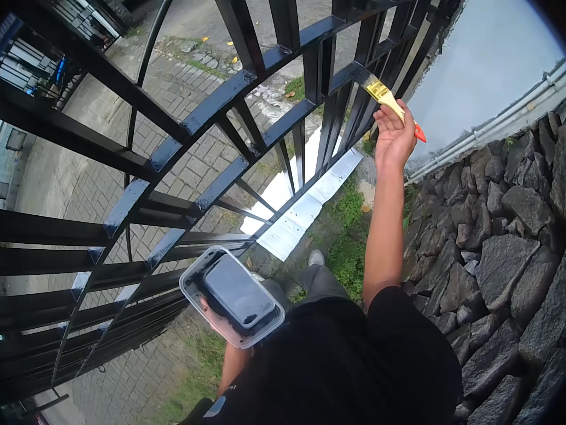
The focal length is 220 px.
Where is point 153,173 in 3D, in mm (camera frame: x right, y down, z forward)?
(-173, -54, 252)

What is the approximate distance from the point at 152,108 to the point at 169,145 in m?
0.084

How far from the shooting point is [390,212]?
359 millimetres

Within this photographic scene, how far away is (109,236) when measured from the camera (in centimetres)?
25.2

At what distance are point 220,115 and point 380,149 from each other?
295mm

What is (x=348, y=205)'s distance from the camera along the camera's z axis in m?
1.410

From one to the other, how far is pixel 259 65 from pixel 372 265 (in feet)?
1.268

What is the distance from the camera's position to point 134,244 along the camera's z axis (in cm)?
157.4

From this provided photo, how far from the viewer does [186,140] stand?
0.834 feet

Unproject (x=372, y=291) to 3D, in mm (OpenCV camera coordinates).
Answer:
(174, 151, 376)

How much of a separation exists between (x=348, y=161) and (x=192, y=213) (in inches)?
47.58

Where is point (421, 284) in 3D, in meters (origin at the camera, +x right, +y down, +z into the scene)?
(0.536, 0.270, 0.680)

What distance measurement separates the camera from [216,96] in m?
0.263

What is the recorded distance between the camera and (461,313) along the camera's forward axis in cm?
39.9

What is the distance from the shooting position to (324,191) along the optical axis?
1.419 m

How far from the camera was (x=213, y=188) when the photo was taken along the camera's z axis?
17.99 inches

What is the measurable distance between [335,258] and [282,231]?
39.4 cm
